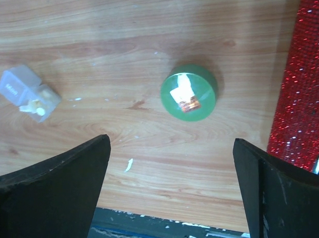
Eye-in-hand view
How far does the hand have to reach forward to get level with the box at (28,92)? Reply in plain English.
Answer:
The forward distance from the fingertips along the gripper's pointing direction to the box at (28,92) is 8.5 cm.
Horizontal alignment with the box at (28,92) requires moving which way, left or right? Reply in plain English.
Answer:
Measured against the claw, the box at (28,92) lies left.
